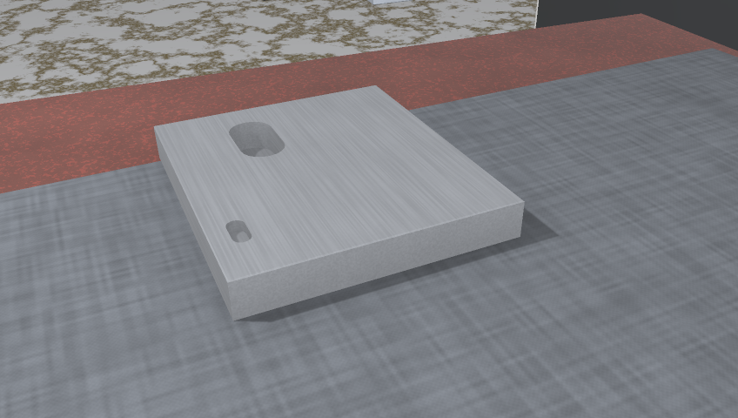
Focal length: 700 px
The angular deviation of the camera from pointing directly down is 58°.
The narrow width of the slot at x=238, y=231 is 8 millimetres.
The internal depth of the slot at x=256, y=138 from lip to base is 15 millimetres.
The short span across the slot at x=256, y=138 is 21 millimetres.
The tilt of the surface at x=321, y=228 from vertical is 90°.
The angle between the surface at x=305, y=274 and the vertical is 0°.
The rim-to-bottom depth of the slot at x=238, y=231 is 5 millimetres.
